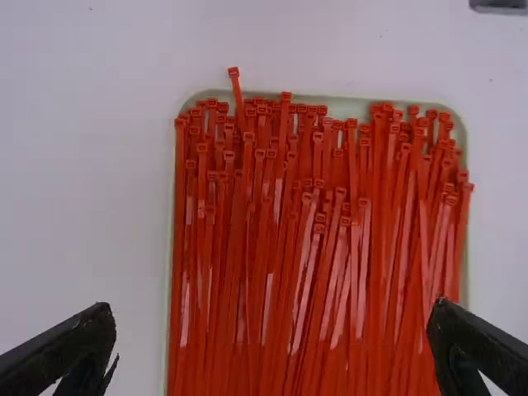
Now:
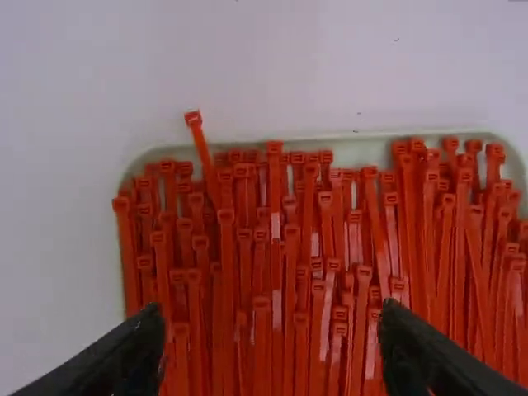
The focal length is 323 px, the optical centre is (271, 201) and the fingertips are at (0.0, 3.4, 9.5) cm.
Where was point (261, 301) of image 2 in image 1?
[267, 198]
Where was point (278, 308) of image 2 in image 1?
[278, 205]
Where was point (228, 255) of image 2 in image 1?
[248, 165]
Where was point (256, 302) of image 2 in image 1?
[263, 199]
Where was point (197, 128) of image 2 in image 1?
[235, 79]
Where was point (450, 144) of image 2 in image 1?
[413, 110]
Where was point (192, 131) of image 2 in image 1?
[232, 81]
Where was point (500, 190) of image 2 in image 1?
[445, 145]
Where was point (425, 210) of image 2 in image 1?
[388, 153]
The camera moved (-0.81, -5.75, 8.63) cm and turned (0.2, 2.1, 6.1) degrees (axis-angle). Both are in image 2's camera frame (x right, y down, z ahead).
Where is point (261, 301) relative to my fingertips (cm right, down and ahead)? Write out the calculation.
Same point in image 1: (267, 198)
Lens distortion: small
Without the rotation = (267, 198) rotated by (-0.2, -2.1, -6.1) degrees = (255, 200)
Disparity in y = 200 - 301 = -101 px
Pixels from centre = 200 - 201 = -1 px
Depth = (focal length × move down - pixels from centre × move ahead) / disparity = (323 × (-5.75) - (-1) × 8.63) / (-101) = (-1857.25 - (-8.63)) / (-101) = -1848.62 / (-101) = 18.3 cm
Right of the camera = (x - centre x) × depth / focal length = (261 - 271) × 18.3 / 323 = -0.6 cm
Down from the camera = (y - centre y) × depth / focal length = (301 - 201) × 18.3 / 323 = 5.7 cm
Offset = (right, down, depth) - fingertips = (-0.6, 5.7, 18.3) - (0.0, 3.4, 9.5) = (-0.6, 2.3, 8.8) cm
Between the fingers? no
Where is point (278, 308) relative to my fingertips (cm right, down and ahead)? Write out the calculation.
Same point in image 1: (278, 205)
Lens distortion: small
Without the rotation = (278, 205) rotated by (-0.2, -2.1, -6.1) degrees = (267, 206)
Disparity in y = 206 - 308 = -102 px
Pixels from centre = 206 - 201 = 5 px
Depth = (focal length × move down - pixels from centre × move ahead) / disparity = (323 × (-5.75) - 5 × 8.63) / (-102) = (-1857.25 - 43.15) / (-102) = -1900.4 / (-102) = 18.6 cm
Right of the camera = (x - centre x) × depth / focal length = (278 - 271) × 18.6 / 323 = 0.4 cm
Down from the camera = (y - centre y) × depth / focal length = (308 - 201) × 18.6 / 323 = 6.2 cm
Offset = (right, down, depth) - fingertips = (0.4, 6.2, 18.6) - (0.0, 3.4, 9.5) = (0.4, 2.8, 9.1) cm
Between the fingers? no
